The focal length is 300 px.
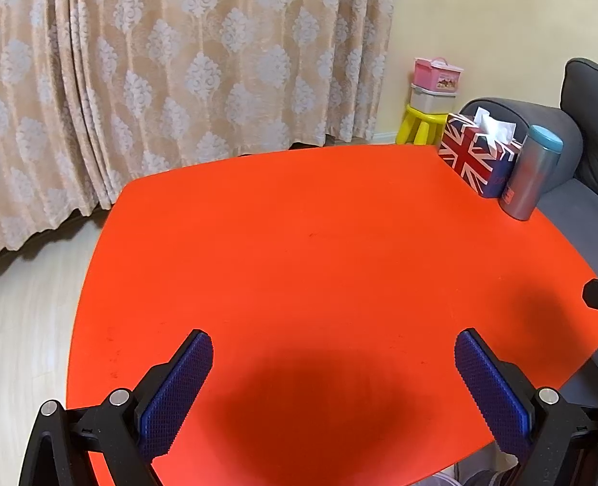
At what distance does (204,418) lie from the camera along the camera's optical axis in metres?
0.207

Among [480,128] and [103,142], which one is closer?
[480,128]

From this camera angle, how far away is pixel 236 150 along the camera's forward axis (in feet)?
3.997

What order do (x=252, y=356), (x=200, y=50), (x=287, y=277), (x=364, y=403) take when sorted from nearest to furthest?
1. (x=364, y=403)
2. (x=252, y=356)
3. (x=287, y=277)
4. (x=200, y=50)

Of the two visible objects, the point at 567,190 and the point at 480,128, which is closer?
the point at 480,128

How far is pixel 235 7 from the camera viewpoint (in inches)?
32.15

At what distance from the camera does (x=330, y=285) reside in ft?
1.019

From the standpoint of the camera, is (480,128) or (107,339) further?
(480,128)

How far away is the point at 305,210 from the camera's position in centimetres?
40.6

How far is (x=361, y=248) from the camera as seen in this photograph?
35.0cm

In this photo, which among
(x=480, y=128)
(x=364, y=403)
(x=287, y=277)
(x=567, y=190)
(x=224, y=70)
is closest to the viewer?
(x=364, y=403)

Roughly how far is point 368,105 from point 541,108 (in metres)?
0.863

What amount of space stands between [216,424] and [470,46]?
1749mm

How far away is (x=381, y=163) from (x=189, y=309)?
1.336ft

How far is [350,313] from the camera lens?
285mm

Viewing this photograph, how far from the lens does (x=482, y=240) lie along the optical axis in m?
0.362

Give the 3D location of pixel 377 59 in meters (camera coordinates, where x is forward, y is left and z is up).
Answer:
(1.117, -0.328, 0.837)

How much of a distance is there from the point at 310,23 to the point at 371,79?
1.309 feet

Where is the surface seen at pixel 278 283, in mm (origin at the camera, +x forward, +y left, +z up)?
(314, 22, -43)

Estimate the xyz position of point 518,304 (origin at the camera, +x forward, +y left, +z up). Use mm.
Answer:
(278, -261, -73)

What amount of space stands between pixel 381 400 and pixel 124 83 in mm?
1156

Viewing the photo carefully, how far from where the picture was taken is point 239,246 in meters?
0.355

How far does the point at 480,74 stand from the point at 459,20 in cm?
32.3
